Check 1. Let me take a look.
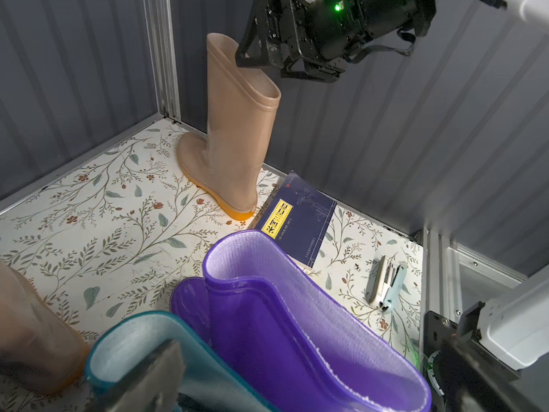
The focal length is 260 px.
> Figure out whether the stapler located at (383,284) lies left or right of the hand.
Easy: right.
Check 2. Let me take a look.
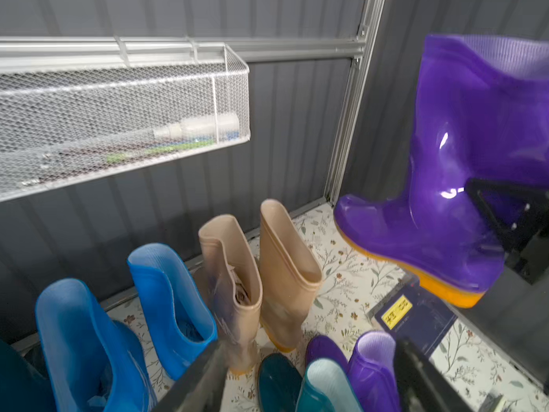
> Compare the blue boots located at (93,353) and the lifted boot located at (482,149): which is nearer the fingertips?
That's the lifted boot.
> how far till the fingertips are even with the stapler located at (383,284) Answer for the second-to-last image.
31.3 cm in the pointing direction.
